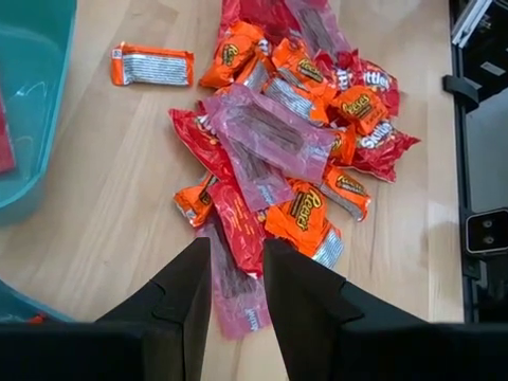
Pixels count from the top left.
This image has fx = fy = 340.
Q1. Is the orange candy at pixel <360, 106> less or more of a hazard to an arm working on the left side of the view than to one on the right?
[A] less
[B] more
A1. A

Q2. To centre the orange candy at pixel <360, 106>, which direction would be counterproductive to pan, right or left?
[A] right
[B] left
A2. B

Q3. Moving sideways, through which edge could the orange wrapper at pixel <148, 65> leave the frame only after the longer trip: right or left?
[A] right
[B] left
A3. A

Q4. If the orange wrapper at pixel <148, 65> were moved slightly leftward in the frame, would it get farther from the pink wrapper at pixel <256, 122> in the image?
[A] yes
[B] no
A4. A

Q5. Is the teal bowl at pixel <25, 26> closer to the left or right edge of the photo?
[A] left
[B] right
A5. A

